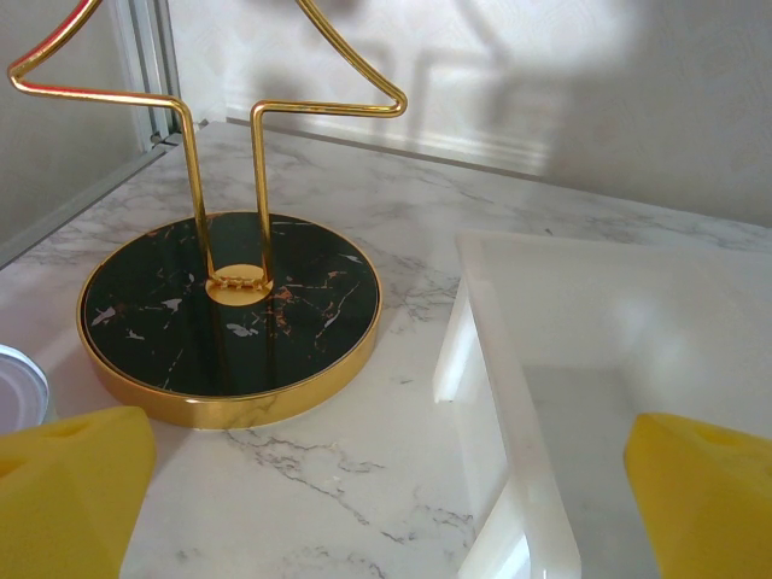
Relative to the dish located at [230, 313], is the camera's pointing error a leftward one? no
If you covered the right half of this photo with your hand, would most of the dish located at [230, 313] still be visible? yes
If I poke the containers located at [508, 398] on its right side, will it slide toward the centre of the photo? yes
